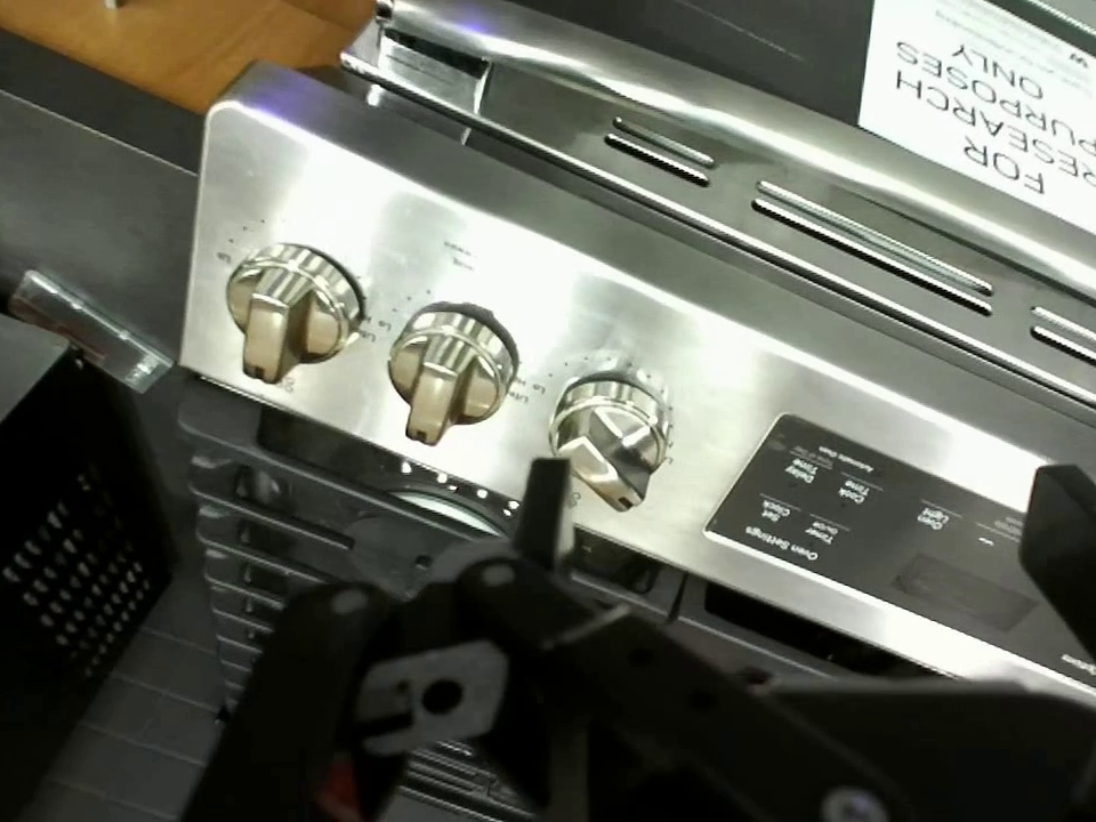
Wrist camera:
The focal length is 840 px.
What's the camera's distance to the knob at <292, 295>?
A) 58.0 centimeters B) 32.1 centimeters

B

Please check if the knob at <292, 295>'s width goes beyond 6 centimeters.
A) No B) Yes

A

